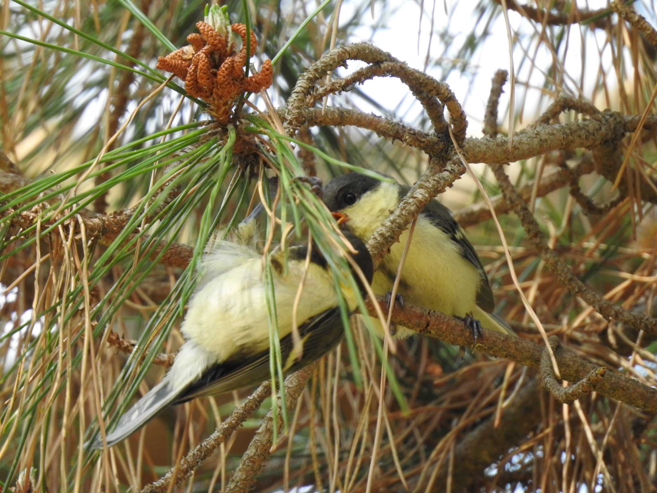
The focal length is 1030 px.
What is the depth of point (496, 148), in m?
0.393
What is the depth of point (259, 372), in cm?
38.4
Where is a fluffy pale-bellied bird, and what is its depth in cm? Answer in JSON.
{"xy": [245, 321], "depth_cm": 38.0}
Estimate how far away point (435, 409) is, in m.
0.555
